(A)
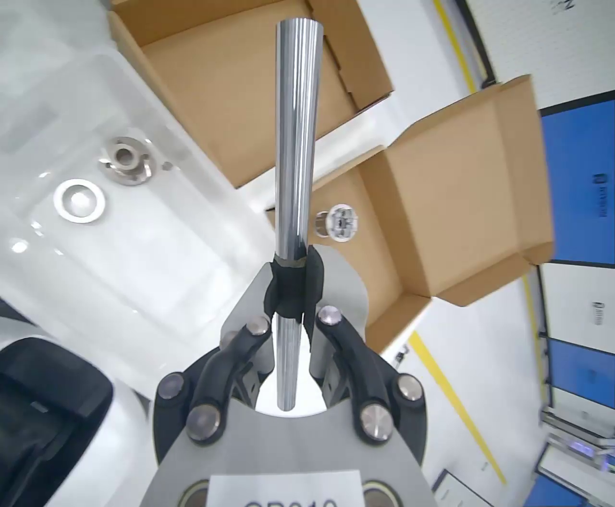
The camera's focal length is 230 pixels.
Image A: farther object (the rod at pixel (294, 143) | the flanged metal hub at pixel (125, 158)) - The flanged metal hub
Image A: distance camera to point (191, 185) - 31.0 cm
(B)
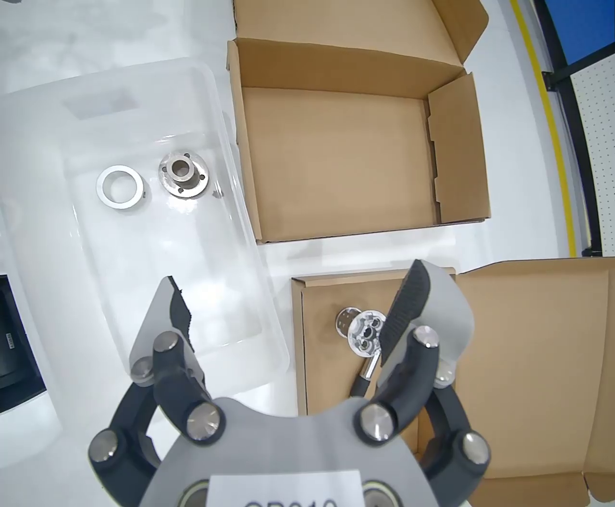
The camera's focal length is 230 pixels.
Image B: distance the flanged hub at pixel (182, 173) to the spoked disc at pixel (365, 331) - 28.7 cm
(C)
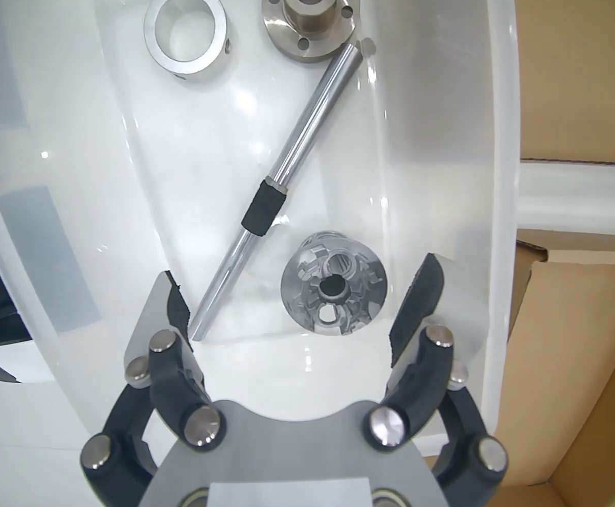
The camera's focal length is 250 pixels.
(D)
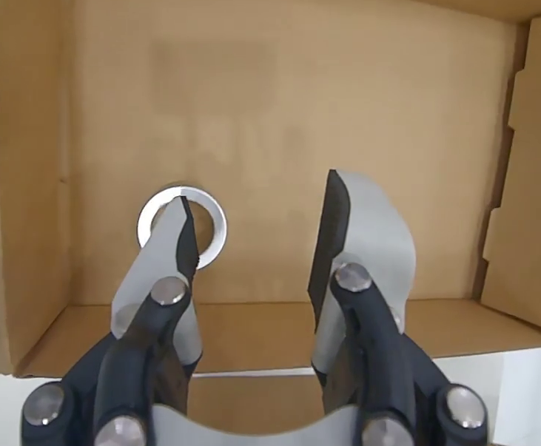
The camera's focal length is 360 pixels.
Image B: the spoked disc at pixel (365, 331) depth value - 27.6 cm
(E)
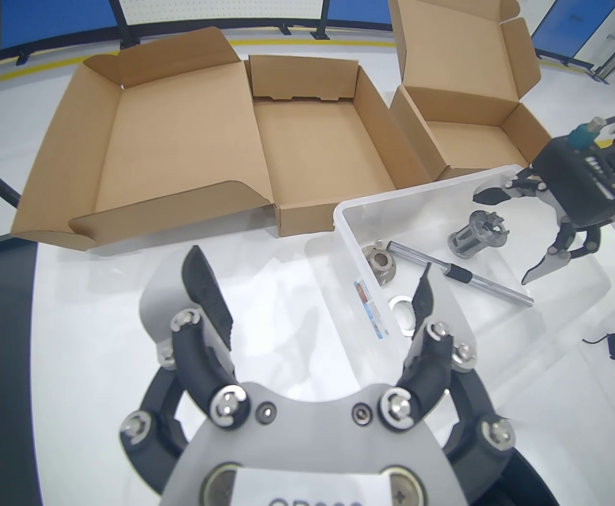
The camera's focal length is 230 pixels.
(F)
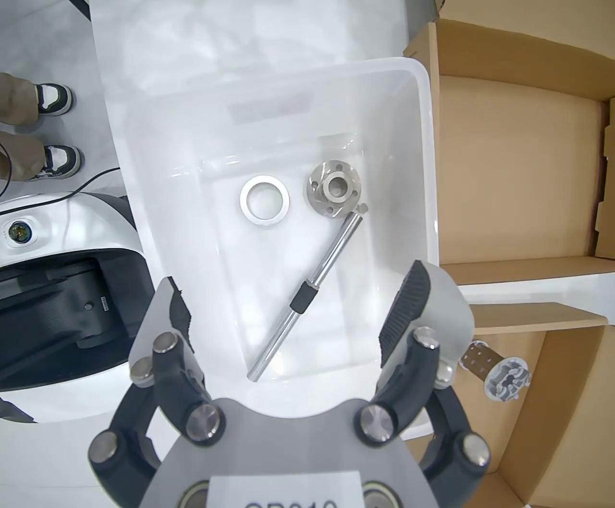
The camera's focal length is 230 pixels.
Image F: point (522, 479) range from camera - 30.2 cm
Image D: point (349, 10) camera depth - 20.5 cm
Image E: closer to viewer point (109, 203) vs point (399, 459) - Point (399, 459)
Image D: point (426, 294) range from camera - 27.1 cm
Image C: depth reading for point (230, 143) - 16.7 cm
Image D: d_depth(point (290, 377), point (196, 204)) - 4.9 cm
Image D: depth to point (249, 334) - 21.2 cm
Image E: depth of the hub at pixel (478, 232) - 30.1 cm
